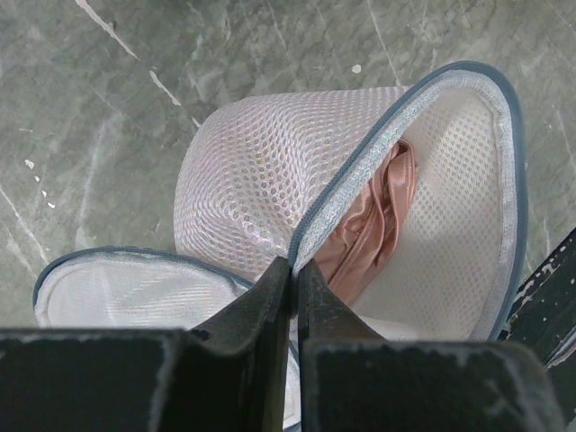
Query: Point x=404, y=20 or point x=315, y=130: which one is farther away from the camera?
Result: point x=404, y=20
Query: For the log: distance between point x=166, y=137 and point x=454, y=184?
Result: roughly 19.4 centimeters
Query: Let me know the depth of point x=454, y=184.
Result: roughly 21.8 centimeters
Query: Could you work out the distance between point x=256, y=373 and point x=65, y=75?
Result: roughly 27.9 centimeters
Query: How much more remote from the camera is point x=169, y=74 than point x=256, y=373?
Result: roughly 21.2 centimeters
Query: How far is point x=65, y=75 from me, looking through this camera?
Result: roughly 27.1 centimeters
Query: Can you tell how far point x=166, y=137 is from the camera?
Result: roughly 27.8 centimeters
